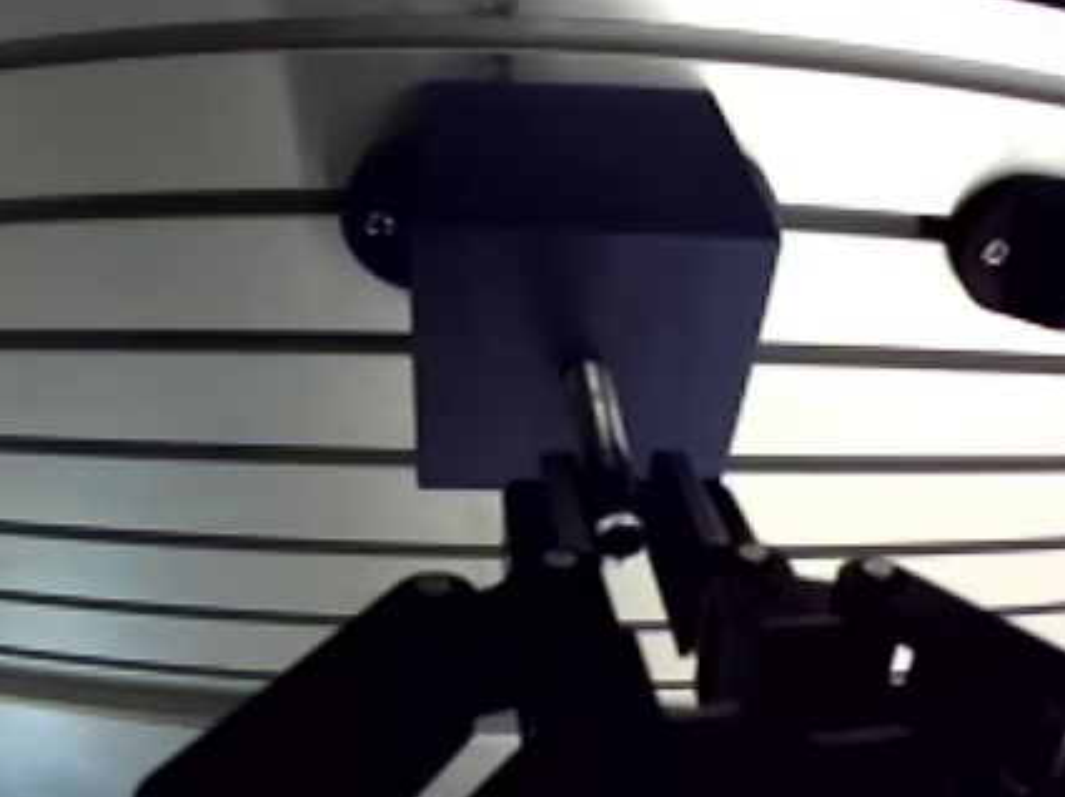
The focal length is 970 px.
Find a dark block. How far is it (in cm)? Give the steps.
Position in the image: (592, 221)
Opposite edges: (412, 285), (768, 285)
Apparent span = 768 - 412 = 356 px
Actual span: about 7.2 cm
Depth = focal length * actual span / apparent span = 970 * 7.2 / 356 = 19.6 cm
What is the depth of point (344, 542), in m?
0.366
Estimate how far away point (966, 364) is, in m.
0.291
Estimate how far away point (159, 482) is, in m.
0.341
